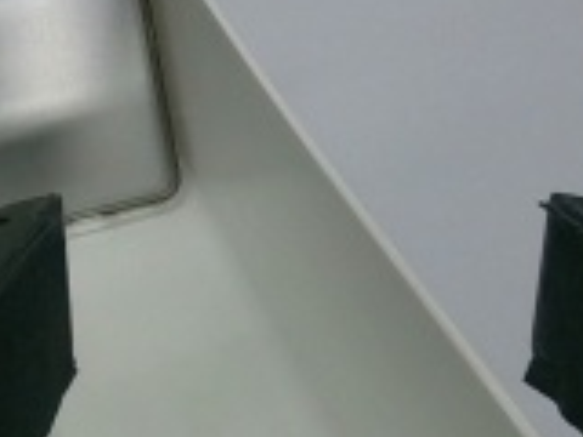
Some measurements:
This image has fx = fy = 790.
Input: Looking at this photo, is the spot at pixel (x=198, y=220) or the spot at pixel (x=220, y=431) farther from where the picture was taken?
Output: spot at pixel (x=198, y=220)
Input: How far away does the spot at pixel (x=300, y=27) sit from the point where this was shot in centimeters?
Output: 41.9
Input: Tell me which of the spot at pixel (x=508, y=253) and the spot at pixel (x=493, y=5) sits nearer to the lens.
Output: spot at pixel (x=508, y=253)
